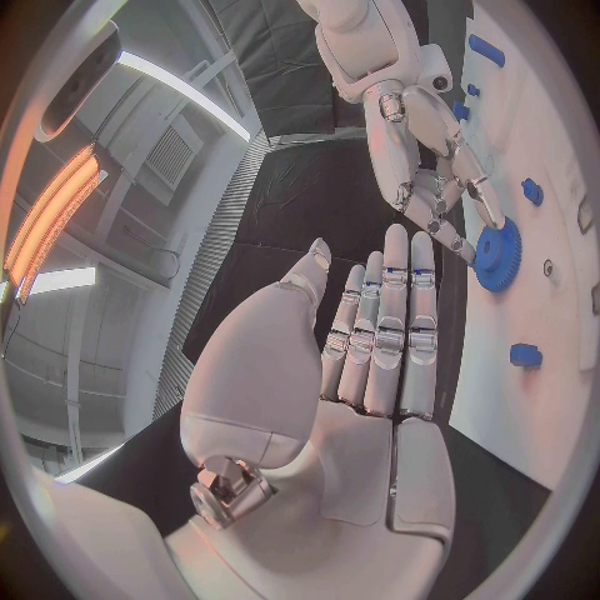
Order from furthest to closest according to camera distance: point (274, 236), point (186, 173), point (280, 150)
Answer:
point (186, 173) → point (280, 150) → point (274, 236)

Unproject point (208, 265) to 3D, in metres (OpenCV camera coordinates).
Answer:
(-0.768, -0.242, 1.238)

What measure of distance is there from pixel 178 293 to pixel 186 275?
0.521ft

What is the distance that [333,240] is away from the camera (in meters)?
0.81

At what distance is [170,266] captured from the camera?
4.552 ft

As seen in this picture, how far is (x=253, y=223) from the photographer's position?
110.6 cm

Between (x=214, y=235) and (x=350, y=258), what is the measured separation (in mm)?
1177

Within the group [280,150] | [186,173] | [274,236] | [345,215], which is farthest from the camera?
[186,173]

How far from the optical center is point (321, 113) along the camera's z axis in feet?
2.87

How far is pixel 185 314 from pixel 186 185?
1184 millimetres

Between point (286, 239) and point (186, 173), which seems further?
point (186, 173)

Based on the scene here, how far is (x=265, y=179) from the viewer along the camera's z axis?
1.18 meters

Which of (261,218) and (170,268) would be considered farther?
(170,268)

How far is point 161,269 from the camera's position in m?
1.39

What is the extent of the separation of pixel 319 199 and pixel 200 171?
5.089ft

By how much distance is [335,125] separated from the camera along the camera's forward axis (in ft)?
3.19

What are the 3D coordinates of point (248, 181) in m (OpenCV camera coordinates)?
(-0.475, -0.844, 1.290)

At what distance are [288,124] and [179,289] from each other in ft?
4.79

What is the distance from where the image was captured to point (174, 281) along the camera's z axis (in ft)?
4.44

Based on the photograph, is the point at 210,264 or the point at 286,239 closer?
the point at 286,239

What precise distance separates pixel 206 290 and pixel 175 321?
19.06 inches

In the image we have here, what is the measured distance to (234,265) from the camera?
1082 millimetres

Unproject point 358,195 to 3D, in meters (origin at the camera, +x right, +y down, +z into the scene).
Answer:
(0.292, -0.452, 0.797)
